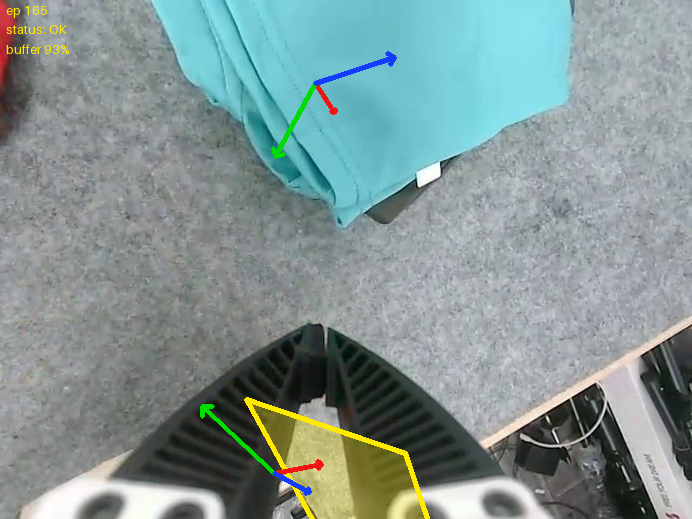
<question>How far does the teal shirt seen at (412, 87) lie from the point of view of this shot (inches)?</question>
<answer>~8.9 inches</answer>
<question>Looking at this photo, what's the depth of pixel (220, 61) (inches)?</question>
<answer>~8.5 inches</answer>
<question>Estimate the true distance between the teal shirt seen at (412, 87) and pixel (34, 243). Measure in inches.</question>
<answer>~7.6 inches</answer>
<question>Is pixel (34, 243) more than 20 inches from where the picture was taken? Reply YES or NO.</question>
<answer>NO</answer>
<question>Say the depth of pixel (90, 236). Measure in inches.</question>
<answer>~9.4 inches</answer>
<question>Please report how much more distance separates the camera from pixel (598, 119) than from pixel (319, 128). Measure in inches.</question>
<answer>~3.2 inches</answer>
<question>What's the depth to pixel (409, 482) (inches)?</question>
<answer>~3.2 inches</answer>
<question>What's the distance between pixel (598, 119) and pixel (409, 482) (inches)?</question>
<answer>~11.2 inches</answer>
